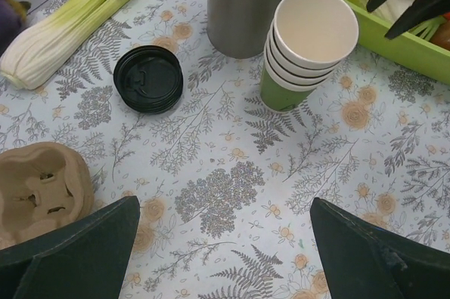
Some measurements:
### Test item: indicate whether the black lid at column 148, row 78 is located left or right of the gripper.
left

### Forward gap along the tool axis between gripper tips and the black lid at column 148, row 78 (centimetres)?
roughly 28.0 cm

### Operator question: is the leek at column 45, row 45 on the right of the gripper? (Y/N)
N

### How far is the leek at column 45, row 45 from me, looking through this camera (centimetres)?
roughly 40.7 cm

